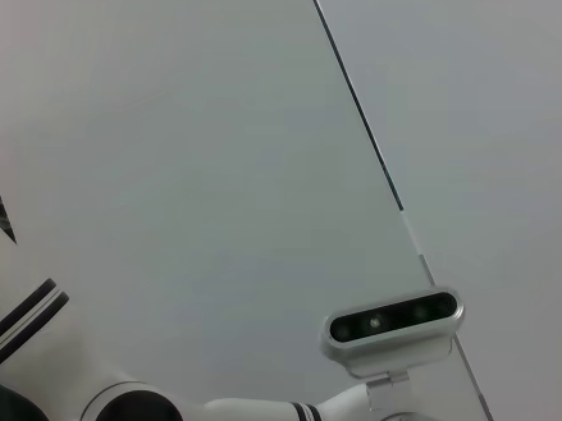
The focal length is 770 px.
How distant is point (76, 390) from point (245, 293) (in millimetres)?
287

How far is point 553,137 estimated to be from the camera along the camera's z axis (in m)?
0.79

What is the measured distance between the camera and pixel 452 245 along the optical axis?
783mm

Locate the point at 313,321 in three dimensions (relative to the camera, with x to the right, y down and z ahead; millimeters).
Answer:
(32, 113, 779)

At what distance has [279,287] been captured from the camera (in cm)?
78.8

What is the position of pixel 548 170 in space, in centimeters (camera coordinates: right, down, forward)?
(27.1, -4.0, 78.6)

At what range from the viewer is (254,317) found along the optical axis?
784 mm

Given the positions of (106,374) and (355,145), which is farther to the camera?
(355,145)

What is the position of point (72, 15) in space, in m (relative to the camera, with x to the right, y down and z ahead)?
(-0.225, -0.210, 0.852)

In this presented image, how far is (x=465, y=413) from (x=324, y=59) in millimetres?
391

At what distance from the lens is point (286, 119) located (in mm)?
817

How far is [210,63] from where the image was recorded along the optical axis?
832 millimetres

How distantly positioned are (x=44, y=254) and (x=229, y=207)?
0.650 feet

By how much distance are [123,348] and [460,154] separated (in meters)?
0.40

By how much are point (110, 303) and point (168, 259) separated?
0.07m

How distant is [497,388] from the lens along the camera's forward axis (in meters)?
0.76

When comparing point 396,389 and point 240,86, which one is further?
point 240,86

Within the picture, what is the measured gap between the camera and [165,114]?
82.6cm

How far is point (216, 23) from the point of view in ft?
2.75

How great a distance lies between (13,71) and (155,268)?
0.27 m
